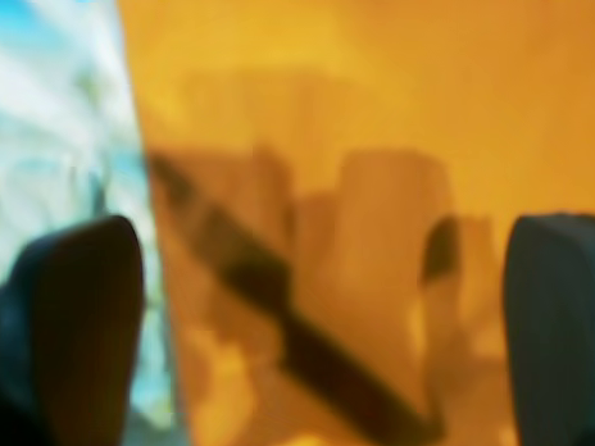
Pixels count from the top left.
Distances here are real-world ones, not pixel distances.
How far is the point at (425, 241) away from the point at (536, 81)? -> Approx. 4.1 cm
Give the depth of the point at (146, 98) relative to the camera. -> Approx. 13.7 cm
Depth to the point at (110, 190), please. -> Approx. 13.7 cm
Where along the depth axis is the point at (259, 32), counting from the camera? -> Approx. 14.1 cm
